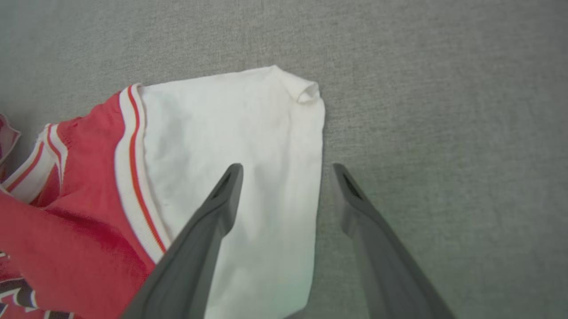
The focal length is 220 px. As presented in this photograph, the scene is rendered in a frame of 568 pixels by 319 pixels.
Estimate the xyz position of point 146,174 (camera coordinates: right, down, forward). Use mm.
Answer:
(-76, 10, 119)

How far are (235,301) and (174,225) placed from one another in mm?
51

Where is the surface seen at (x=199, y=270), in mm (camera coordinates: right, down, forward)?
(-24, 33, 62)

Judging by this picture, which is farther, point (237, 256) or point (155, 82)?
point (155, 82)

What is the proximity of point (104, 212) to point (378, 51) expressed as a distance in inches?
6.99

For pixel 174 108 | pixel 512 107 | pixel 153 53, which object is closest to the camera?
pixel 512 107

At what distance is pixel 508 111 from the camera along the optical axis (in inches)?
4.05

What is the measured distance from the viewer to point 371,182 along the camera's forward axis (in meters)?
0.112

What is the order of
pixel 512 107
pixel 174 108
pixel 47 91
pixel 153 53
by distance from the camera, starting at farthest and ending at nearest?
pixel 47 91, pixel 153 53, pixel 174 108, pixel 512 107

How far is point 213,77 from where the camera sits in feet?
0.463

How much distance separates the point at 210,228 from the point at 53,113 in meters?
0.212

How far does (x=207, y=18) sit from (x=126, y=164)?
116 millimetres

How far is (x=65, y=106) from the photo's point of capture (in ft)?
0.572

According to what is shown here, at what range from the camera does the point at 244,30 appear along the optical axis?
0.474 ft

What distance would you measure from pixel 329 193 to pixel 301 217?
2.0 cm

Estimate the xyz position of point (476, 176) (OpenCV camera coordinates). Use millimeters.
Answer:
(95, 10, 103)

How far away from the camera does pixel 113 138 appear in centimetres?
13.4

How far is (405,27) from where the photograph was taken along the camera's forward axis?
12.1 cm

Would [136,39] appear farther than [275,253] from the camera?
Yes

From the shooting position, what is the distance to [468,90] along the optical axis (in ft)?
0.356

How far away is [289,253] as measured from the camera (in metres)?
0.115

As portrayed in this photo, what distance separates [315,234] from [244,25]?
141 millimetres

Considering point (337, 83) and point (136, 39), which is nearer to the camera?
point (337, 83)
